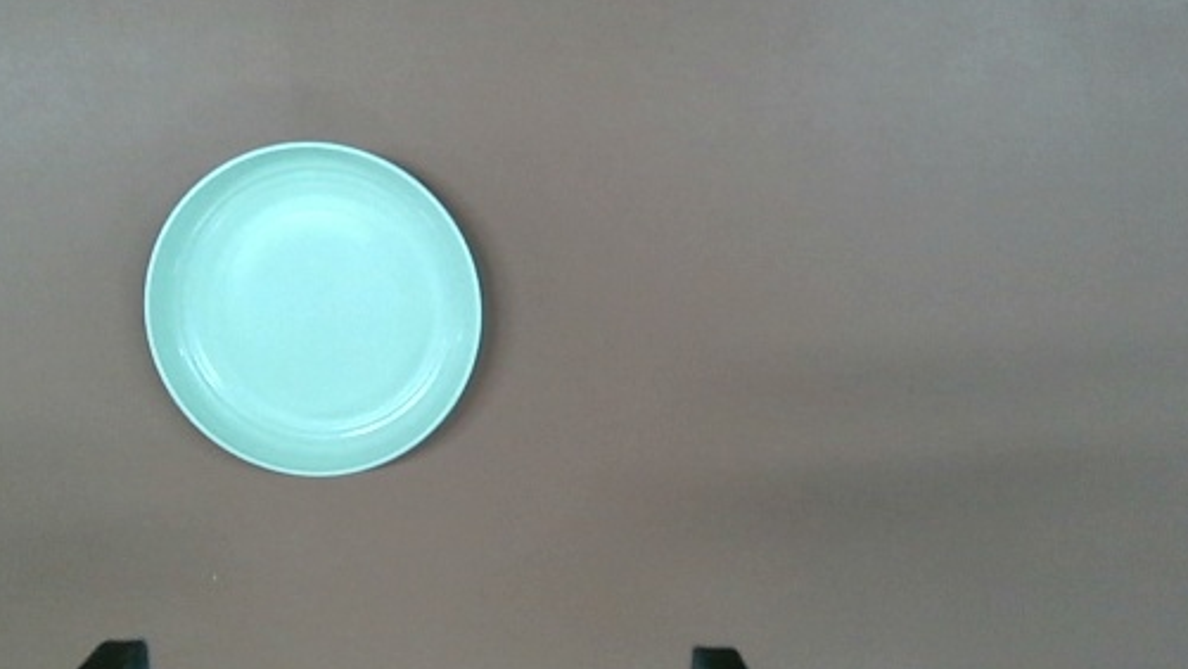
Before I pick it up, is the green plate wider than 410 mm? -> no
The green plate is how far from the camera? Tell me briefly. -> From the lens, the green plate is about 560 mm away.
